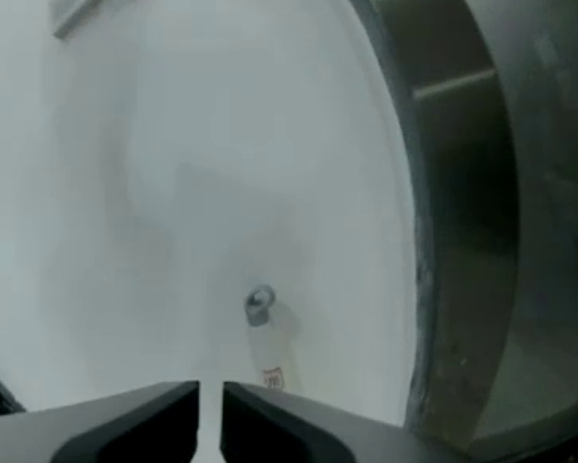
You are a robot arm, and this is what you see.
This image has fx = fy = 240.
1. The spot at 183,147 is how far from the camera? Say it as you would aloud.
Twenty-one centimetres
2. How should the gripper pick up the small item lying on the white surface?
Close the fingers gently around its pale body from either side, so it isn't crushed or knocked away.
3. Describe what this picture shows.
A gripper with dark fingertips is over a white surface with a curved edge, where a small pale object with a grey ring-shaped end and a red mark is lying, with a dark shiny curved band to the right.
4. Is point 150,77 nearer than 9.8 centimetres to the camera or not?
No
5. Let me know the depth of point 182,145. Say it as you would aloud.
Twenty-one centimetres
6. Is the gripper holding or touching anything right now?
The gripper doesn't appear to be holding anything, as there is an empty gap between its fingertips.
